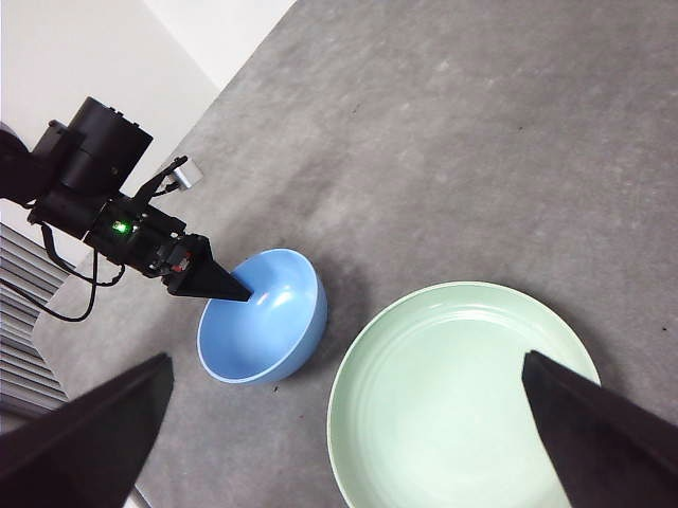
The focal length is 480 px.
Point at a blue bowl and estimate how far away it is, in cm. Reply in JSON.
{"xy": [255, 341], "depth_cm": 47.9}
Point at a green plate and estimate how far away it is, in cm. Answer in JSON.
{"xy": [431, 429], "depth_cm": 35.9}
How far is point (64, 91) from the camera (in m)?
1.179
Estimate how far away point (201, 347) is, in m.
0.444
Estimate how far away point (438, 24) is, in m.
0.636
